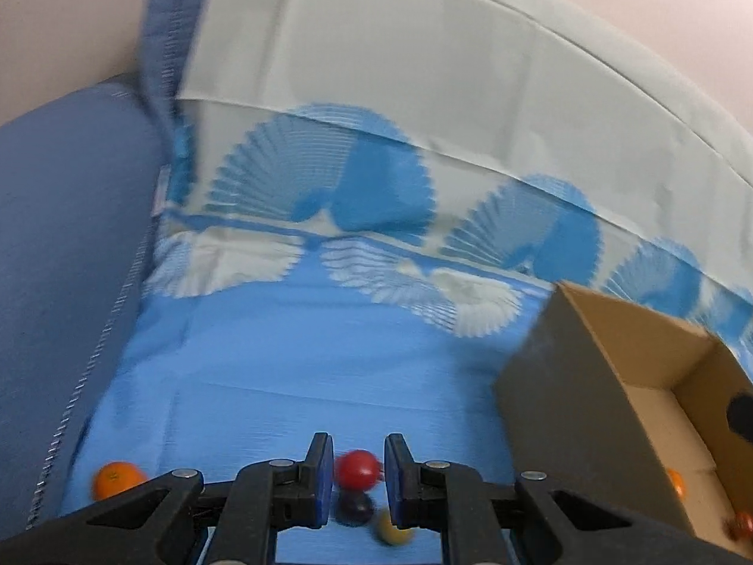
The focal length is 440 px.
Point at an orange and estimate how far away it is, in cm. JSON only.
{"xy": [116, 477], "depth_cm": 23.2}
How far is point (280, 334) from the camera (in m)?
0.408
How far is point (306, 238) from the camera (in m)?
0.538
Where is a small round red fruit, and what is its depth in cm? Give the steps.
Pixel: (355, 469)
Edge pixels: (357, 449), (357, 490)
Size in pixels = 490 - 449 = 41 px
Real size ~ 3.0 cm
Distance from the camera = focal length * real size / size in pixels = 440 * 3.0 / 41 = 32.2 cm
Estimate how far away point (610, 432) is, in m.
0.270
